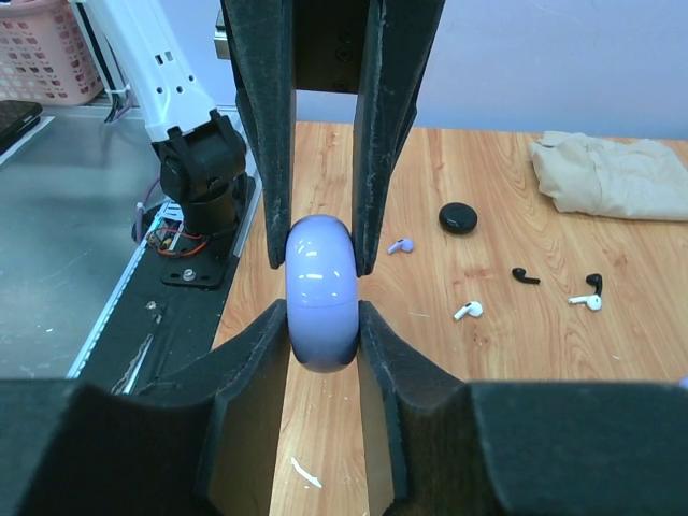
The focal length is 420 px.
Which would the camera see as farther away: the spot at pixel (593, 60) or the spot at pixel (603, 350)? the spot at pixel (593, 60)
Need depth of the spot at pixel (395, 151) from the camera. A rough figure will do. around 12 cm
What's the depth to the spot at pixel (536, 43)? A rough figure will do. around 63 cm
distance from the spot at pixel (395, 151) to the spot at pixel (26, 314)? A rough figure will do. around 49 cm
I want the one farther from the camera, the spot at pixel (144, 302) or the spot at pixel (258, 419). the spot at pixel (144, 302)
